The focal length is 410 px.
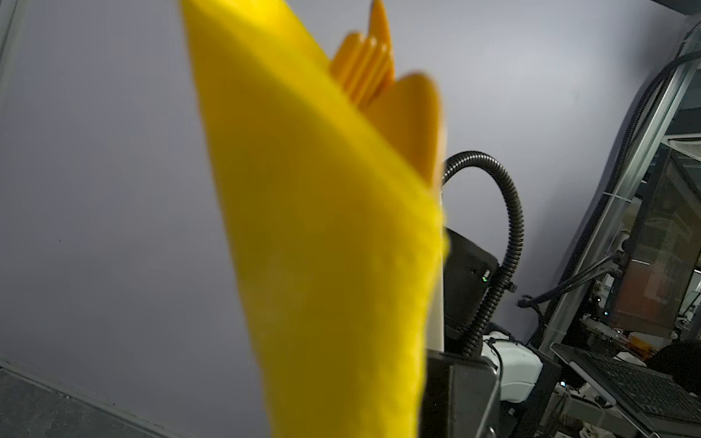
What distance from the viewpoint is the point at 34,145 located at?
66.4 centimetres

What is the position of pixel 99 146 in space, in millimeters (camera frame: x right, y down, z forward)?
(-421, -114, 670)

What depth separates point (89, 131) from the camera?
2.185ft

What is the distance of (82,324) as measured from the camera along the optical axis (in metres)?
0.71

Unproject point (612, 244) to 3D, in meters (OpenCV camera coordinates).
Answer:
(0.445, 0.038, 0.728)

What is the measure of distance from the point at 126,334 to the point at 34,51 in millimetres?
467

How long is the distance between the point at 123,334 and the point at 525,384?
25.11 inches

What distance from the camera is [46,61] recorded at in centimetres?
64.6

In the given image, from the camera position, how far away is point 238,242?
0.06 metres

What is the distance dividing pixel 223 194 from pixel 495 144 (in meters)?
0.71

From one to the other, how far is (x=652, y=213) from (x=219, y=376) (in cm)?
70.9

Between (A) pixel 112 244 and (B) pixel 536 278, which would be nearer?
(A) pixel 112 244

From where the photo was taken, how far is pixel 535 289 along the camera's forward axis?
75.2cm

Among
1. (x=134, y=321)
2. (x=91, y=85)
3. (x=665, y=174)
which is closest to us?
(x=665, y=174)

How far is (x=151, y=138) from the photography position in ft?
2.21

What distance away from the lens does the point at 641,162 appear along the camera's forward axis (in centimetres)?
70.3

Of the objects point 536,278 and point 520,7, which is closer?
point 520,7
